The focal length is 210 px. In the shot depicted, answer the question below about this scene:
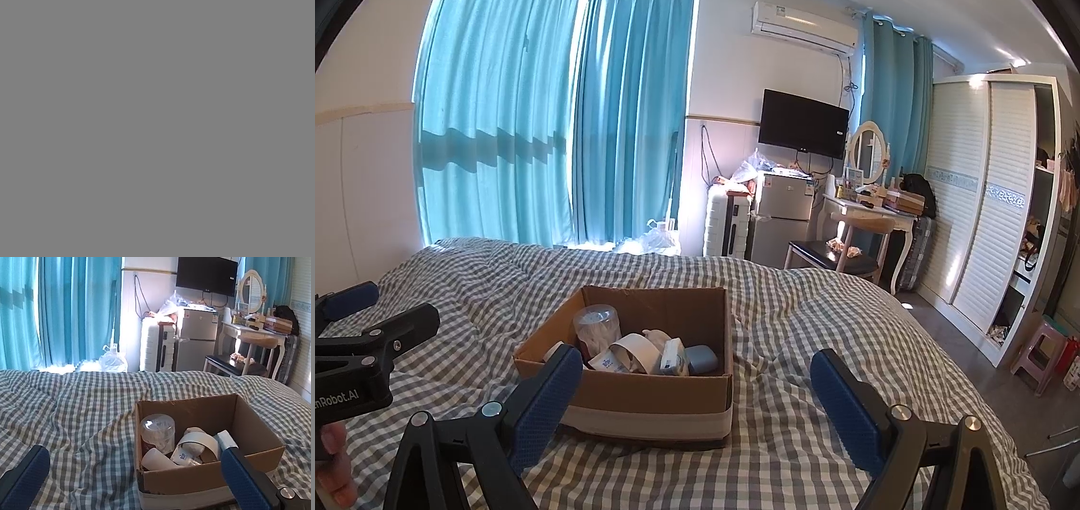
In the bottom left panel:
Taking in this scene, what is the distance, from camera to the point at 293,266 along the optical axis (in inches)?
85.91

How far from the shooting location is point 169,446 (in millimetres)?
369

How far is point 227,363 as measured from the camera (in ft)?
5.724

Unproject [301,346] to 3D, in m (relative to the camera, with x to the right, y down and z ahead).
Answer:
(1.951, -0.491, 2.331)

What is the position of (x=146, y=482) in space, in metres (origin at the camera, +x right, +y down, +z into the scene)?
(-0.010, 0.123, 0.245)

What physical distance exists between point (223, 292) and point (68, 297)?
1.739m

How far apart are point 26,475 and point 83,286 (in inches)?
93.40

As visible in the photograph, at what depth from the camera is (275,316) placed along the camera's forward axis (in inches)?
93.85

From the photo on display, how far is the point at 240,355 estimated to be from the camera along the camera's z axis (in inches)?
79.54

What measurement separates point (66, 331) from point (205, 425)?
7.132 feet

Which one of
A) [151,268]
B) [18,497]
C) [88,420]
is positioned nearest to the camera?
[18,497]

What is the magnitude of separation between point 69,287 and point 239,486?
2.411 m

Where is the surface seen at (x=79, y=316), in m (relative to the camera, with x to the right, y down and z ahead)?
(-0.831, -0.748, 2.175)

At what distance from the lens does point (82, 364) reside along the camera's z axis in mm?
2033

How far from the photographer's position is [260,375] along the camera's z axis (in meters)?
1.657

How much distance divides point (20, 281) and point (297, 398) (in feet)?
6.701

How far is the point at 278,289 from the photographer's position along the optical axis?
2325 millimetres

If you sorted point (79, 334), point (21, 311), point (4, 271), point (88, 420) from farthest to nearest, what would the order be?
point (79, 334) → point (21, 311) → point (4, 271) → point (88, 420)

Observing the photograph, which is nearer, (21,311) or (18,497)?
(18,497)

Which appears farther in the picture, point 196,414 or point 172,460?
point 196,414

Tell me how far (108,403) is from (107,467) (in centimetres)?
21.4

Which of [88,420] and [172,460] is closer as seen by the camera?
[172,460]

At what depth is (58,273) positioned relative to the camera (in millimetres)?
1898
